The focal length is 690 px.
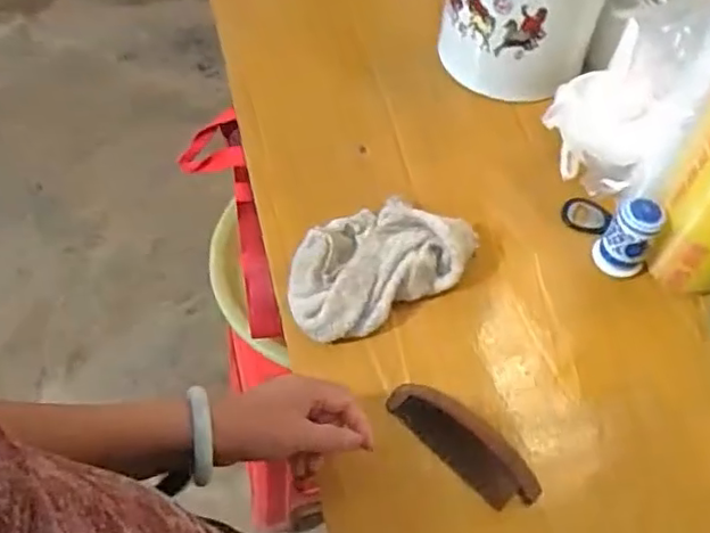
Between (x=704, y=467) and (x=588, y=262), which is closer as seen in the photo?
(x=704, y=467)

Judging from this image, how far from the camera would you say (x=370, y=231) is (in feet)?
2.305

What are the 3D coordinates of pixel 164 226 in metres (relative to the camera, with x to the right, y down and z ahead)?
(-0.532, -0.113, 1.912)

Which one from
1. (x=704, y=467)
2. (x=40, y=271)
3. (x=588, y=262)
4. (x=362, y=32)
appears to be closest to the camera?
(x=704, y=467)

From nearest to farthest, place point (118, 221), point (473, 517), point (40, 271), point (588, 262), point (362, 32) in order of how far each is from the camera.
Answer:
point (473, 517), point (588, 262), point (362, 32), point (40, 271), point (118, 221)

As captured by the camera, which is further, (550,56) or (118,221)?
(118,221)

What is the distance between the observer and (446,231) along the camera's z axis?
0.695 m

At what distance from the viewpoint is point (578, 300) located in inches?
28.52

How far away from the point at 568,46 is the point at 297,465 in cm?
56.4

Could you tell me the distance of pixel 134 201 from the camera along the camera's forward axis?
1998mm

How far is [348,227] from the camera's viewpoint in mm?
725

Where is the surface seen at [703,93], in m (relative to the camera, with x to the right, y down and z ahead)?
(0.315, -0.156, 0.619)

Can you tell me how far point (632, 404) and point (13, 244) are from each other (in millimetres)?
1584

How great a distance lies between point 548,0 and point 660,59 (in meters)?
0.156

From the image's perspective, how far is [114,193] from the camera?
2020mm

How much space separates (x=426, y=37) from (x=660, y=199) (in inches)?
14.75

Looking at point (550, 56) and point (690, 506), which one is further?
point (550, 56)

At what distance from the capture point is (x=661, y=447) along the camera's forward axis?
0.675 m

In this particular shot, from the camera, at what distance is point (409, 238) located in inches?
27.37

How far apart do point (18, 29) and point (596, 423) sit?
90.08 inches

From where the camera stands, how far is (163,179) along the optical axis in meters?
1.989

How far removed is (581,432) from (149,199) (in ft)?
5.171

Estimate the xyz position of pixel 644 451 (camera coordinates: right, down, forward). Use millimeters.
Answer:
(288, 184, 682)
